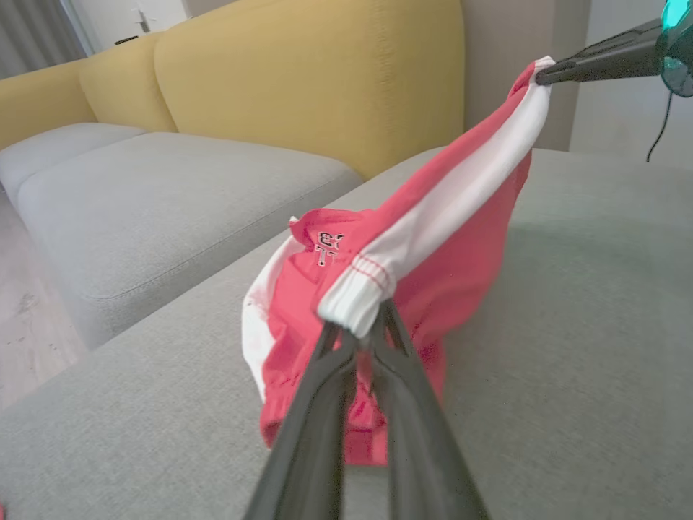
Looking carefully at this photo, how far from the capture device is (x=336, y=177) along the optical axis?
730mm

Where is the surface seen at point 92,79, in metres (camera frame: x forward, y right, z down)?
(1.877, -1.315, -0.936)

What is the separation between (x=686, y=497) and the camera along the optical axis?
0.164m

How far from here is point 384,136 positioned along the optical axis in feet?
2.426

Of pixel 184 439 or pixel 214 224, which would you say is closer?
pixel 184 439

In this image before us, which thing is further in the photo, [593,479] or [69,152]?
[69,152]

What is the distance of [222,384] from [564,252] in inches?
12.44

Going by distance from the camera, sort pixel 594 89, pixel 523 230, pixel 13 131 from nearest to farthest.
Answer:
pixel 523 230 < pixel 594 89 < pixel 13 131

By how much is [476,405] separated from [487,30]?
0.840 meters

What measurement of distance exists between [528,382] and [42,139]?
2.386 m

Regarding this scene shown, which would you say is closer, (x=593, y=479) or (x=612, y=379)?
(x=593, y=479)

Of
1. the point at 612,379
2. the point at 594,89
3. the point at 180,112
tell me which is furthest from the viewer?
the point at 180,112

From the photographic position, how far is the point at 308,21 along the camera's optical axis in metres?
0.726

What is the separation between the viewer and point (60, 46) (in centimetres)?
266.6

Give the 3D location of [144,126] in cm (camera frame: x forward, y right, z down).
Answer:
(163.0, -90.3, -60.1)

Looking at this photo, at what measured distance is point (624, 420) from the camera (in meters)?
0.196

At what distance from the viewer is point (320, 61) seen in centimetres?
74.5

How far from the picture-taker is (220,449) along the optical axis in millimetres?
216

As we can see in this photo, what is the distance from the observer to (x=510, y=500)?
0.562ft

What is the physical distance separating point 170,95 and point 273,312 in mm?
1380

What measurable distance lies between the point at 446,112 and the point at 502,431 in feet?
2.494

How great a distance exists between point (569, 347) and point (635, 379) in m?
0.043

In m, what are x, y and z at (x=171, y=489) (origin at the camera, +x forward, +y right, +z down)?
(0.202, -0.103, 0.134)
